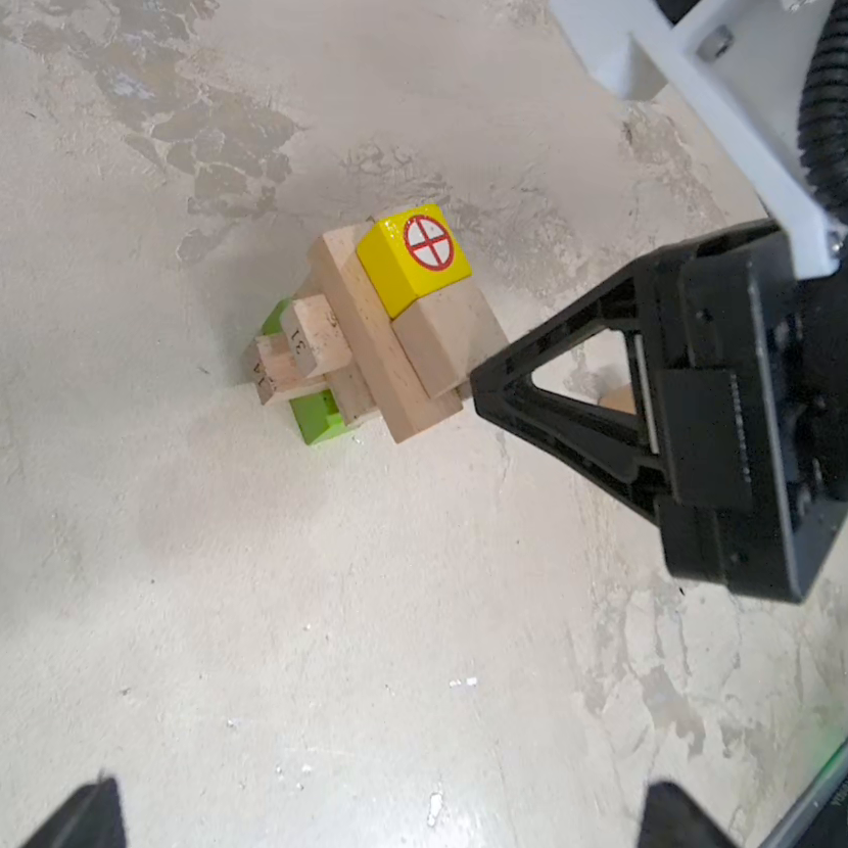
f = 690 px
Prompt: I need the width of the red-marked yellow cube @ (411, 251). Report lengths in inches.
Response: 1.3

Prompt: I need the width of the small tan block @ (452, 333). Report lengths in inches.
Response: 1.3

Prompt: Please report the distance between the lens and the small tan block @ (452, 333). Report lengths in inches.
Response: 9.2

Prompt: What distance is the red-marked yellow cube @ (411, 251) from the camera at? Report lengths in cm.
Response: 23.9

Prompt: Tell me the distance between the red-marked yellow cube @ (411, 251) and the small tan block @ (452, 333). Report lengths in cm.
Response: 3.0

